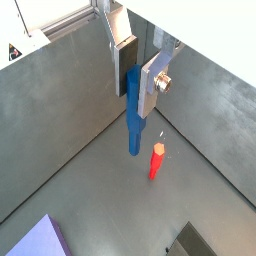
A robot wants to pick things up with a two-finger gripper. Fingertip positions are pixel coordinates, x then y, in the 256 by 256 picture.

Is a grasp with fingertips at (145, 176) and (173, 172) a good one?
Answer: No

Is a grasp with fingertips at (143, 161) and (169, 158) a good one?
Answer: Yes

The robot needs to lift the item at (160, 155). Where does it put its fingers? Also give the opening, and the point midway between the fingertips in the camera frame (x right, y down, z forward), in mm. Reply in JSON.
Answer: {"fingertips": [[146, 153], [166, 164]], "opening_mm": 45, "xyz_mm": [69, 48, 339]}

